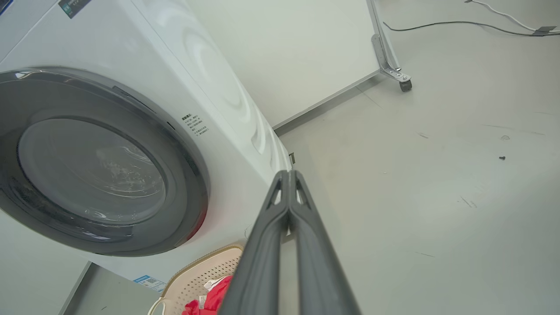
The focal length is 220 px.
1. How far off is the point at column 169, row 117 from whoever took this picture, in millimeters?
398 mm
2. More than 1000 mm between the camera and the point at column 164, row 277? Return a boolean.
false
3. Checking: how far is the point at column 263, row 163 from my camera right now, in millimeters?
553 mm
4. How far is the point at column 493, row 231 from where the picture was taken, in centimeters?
41.0 cm
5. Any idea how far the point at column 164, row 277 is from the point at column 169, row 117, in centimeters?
56.1 cm
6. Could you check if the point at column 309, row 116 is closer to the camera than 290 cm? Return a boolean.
true
